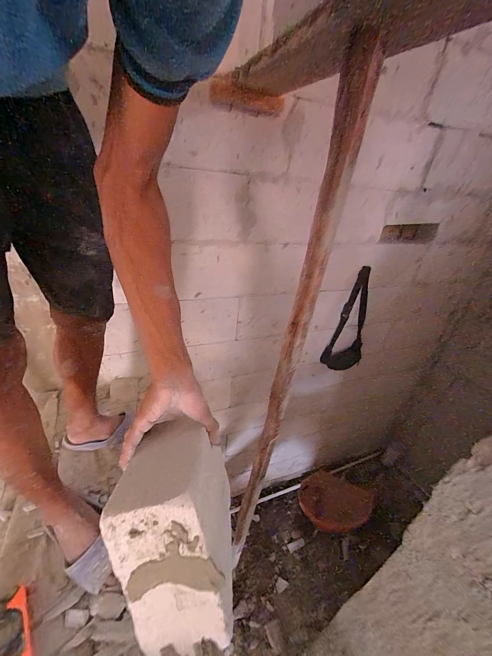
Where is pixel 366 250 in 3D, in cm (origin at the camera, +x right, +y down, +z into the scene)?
(52.2, -33.5, 113.2)

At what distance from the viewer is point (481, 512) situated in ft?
0.814

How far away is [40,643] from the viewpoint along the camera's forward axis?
1.414 ft

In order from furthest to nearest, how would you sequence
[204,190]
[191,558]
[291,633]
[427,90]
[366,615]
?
[291,633], [427,90], [204,190], [366,615], [191,558]

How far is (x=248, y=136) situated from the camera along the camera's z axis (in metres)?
0.779

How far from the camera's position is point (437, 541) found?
291mm

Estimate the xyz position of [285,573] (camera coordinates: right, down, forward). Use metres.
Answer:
(0.233, 1.443, 1.532)

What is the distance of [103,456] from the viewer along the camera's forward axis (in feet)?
2.354

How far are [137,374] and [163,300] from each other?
0.831 metres

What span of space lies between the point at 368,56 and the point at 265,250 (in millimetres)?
642

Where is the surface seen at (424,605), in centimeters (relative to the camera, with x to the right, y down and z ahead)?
(21.6, 33.6, 31.6)

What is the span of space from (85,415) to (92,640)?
16.71 inches

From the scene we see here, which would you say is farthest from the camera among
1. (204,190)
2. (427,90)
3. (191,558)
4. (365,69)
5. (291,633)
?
(291,633)

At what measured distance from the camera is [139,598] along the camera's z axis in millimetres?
270

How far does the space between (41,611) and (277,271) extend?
1027 mm

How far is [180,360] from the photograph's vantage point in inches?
13.59

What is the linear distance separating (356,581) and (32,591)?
61.38 inches

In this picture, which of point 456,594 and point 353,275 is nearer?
point 456,594

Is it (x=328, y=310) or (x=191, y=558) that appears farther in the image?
(x=328, y=310)

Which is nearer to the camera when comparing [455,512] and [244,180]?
[455,512]

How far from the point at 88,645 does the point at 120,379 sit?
72.1 centimetres

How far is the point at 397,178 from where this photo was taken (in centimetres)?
101.4

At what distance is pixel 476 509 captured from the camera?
0.825 ft
